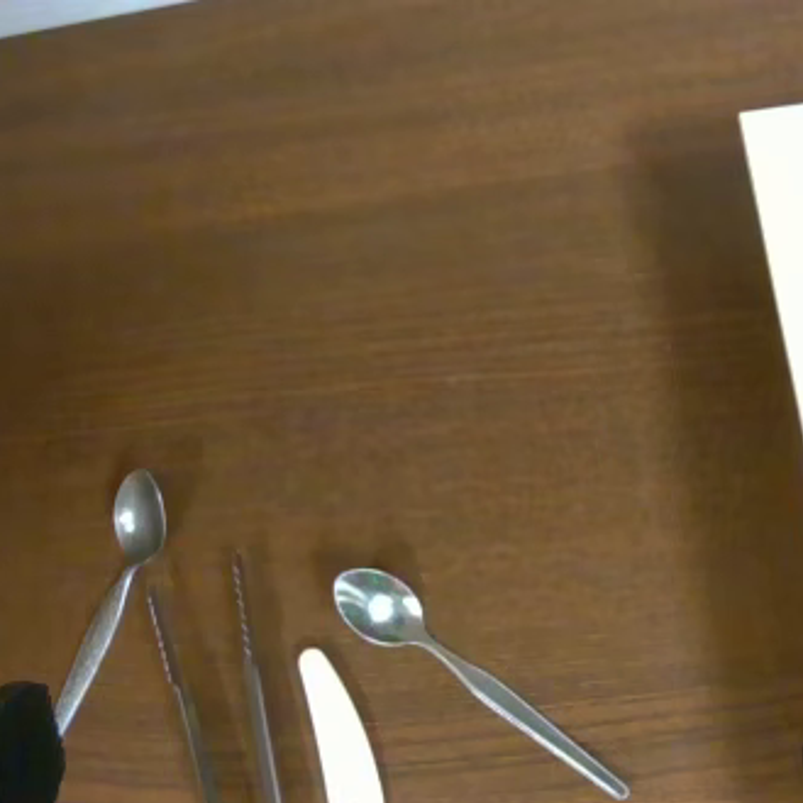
Which side of the frame, right or left, would you cut away to lose the slim spoon located at (123,586) while keeping the small spoon located at (474,665)? left
Tap the small spoon located at (474,665) on its right side, camera view. Does the small spoon located at (474,665) end up closer or farther, relative to the slim spoon located at (123,586)? closer
